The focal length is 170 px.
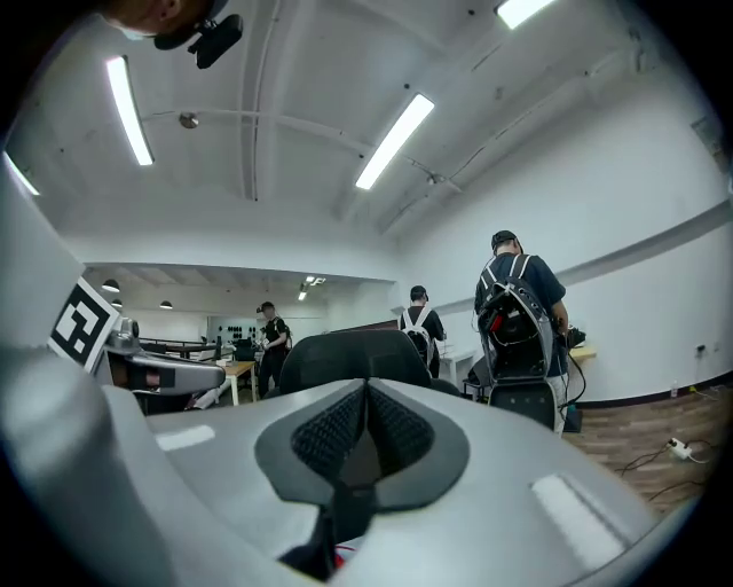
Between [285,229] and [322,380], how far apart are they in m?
2.883

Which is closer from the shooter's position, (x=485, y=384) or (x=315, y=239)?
(x=485, y=384)

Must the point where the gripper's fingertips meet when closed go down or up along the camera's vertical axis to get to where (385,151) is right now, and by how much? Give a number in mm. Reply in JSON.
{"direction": "up", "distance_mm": 1507}

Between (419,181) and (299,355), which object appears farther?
(419,181)

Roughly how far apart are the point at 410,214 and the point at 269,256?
8.383ft

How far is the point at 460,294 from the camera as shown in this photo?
95.95 inches

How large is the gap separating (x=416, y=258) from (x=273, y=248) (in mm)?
2566

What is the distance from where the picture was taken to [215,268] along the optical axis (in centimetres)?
214.9

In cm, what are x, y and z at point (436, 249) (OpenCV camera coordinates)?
(121.8, -75.7, 282.4)

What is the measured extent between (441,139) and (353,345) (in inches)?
104.62

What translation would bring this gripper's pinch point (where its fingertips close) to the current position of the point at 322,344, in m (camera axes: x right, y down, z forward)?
(-0.111, 0.085, 0.342)

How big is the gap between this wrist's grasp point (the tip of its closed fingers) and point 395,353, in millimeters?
324

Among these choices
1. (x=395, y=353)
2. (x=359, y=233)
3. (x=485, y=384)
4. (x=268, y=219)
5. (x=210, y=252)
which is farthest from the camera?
(x=359, y=233)

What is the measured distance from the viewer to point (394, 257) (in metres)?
3.616

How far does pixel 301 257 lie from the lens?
8.879ft

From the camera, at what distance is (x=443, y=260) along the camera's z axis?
2709 mm

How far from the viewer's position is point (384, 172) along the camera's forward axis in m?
2.273

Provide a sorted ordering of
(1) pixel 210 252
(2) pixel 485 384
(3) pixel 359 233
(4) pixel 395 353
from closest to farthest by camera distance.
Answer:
(4) pixel 395 353
(2) pixel 485 384
(1) pixel 210 252
(3) pixel 359 233

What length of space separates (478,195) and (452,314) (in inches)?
73.81

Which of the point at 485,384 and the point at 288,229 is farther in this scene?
the point at 288,229

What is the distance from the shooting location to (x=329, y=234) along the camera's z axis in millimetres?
3017

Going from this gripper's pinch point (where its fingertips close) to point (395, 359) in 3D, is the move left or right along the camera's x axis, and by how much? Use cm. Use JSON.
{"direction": "right", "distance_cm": 7.8}

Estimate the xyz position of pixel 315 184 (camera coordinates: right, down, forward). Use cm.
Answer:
(-83.0, -178.2, 249.9)

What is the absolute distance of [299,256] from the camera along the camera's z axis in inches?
105.94

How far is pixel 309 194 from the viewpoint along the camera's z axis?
2.694 meters

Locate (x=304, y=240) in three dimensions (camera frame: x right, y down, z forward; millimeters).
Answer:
(-1059, -900, 2782)

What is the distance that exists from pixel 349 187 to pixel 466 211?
1.912 metres
